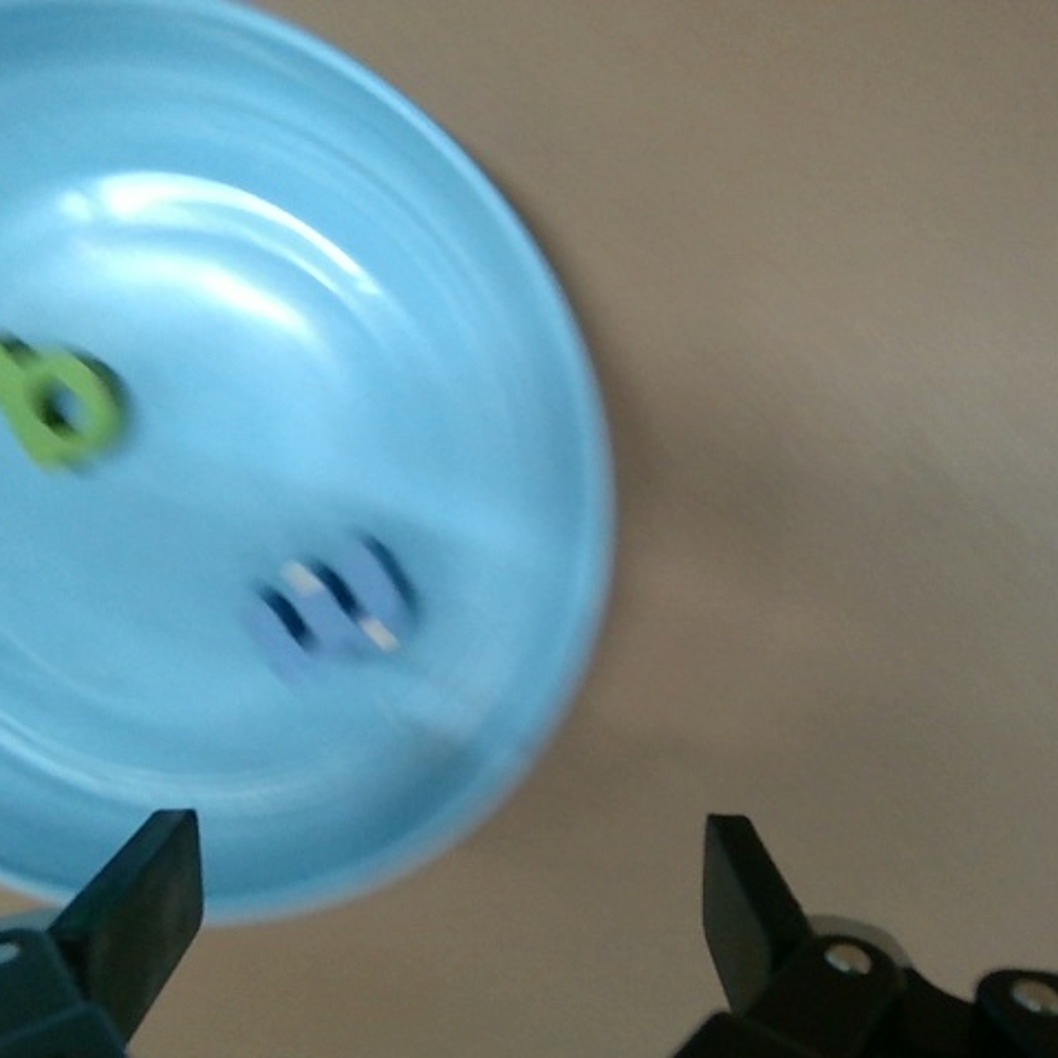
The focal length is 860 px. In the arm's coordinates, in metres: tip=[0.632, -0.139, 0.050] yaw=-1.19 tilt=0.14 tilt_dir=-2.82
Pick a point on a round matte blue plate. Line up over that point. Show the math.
Round matte blue plate: at (543, 331)
Where the gripper would land: (461, 772)
Error right in the image ≈ 0.019 m
Error up in the image ≈ 0.099 m
Image right, in the arm's axes = (cos(yaw), sin(yaw)) = (cos(-1.19), sin(-1.19)) = (0.372, -0.928)
Image up, in the arm's axes = (-sin(yaw), cos(yaw)) = (0.928, 0.372)
Move = error right × image right + error up × image up = 0.019 × (0.372, -0.928) + 0.099 × (0.928, 0.372) = (0.099, 0.019) m
New position = tip + move = (0.632, -0.139) + (0.099, 0.019) = (0.731, -0.120) m
Length of the move = √(0.099² + 0.019²) = 0.101 m
Lined up before moving (within 0.02 m)? 0.101 ≥ 0.02, so no
